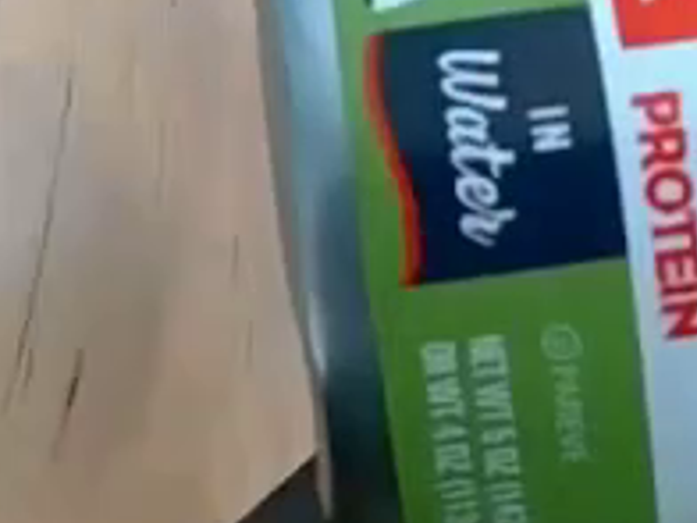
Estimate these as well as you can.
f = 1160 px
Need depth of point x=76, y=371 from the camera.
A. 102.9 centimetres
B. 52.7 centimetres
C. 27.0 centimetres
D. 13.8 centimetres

D

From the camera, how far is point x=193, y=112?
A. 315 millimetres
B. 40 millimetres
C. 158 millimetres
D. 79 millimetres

C

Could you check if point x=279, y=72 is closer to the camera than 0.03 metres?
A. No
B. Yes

A

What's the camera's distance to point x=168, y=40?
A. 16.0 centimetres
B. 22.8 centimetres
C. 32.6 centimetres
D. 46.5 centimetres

A

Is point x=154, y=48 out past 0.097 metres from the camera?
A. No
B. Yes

B

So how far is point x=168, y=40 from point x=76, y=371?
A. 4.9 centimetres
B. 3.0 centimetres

A

